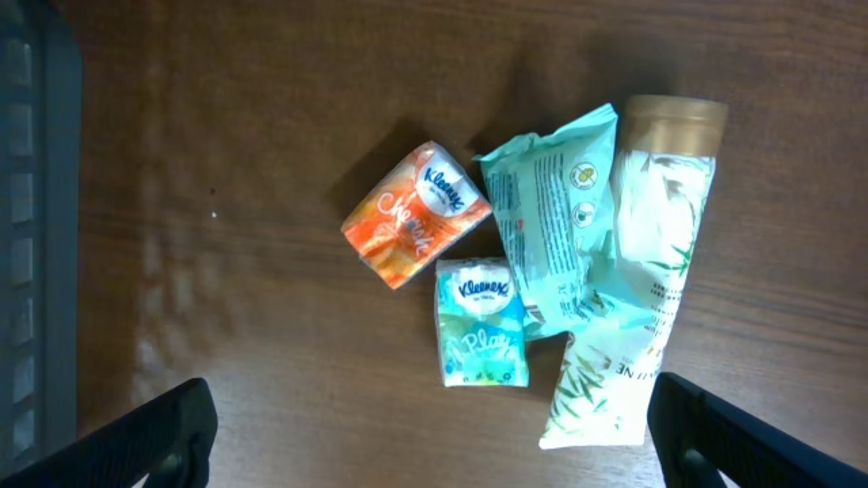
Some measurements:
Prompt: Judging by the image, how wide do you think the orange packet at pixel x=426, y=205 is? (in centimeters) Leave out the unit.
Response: 5.3

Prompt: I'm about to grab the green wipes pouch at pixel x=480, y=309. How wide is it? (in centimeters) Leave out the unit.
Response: 5.0

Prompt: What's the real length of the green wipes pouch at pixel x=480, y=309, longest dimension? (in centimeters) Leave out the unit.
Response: 7.6

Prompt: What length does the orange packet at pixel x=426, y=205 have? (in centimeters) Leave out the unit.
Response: 7.7

